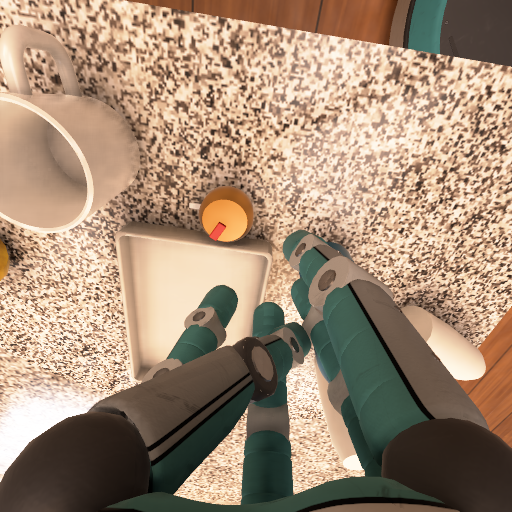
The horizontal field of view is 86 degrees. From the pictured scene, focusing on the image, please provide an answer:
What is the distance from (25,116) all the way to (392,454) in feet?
0.978

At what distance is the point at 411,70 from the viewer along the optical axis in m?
0.222

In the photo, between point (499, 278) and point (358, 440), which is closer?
point (358, 440)

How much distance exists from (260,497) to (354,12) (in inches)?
49.16

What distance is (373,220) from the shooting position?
288mm

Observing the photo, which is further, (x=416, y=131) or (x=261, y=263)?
(x=261, y=263)

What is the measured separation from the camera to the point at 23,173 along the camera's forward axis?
0.737 ft

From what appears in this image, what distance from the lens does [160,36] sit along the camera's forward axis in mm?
215

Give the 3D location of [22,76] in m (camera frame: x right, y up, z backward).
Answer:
(-0.141, 0.108, -0.165)

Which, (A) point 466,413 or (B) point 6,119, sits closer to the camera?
(A) point 466,413

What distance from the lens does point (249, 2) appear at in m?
0.903

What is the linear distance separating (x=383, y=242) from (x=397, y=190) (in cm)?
5.8

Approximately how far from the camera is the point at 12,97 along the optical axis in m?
0.158

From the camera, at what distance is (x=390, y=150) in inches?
9.96

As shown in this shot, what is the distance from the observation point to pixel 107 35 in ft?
0.706

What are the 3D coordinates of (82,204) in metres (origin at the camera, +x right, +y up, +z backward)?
(-0.153, 0.045, -0.241)

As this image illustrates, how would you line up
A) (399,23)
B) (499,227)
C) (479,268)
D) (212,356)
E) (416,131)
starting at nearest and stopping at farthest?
(212,356), (416,131), (499,227), (479,268), (399,23)

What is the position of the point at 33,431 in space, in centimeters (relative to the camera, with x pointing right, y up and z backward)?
(-42.4, -33.5, -52.3)

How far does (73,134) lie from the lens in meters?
0.172

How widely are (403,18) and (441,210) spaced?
0.867 metres

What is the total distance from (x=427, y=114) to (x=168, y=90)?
223mm

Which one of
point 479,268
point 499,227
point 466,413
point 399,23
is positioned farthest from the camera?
point 399,23

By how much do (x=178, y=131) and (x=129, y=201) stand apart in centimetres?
9.0
